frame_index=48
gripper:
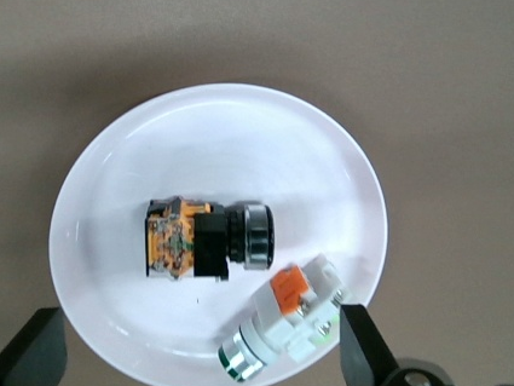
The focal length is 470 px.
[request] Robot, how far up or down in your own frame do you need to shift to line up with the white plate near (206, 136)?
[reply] Up 5.3 cm
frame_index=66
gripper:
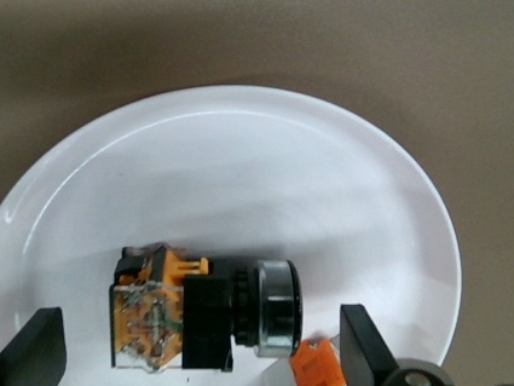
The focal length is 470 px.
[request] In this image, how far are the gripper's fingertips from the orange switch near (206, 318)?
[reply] Roughly 0.4 cm
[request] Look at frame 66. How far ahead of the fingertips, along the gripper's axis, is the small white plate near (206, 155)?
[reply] Roughly 1.5 cm
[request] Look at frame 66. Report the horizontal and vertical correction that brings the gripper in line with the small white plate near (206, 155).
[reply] Right 0.1 cm, up 5.4 cm
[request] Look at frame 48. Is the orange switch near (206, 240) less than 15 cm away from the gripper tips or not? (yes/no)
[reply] Yes
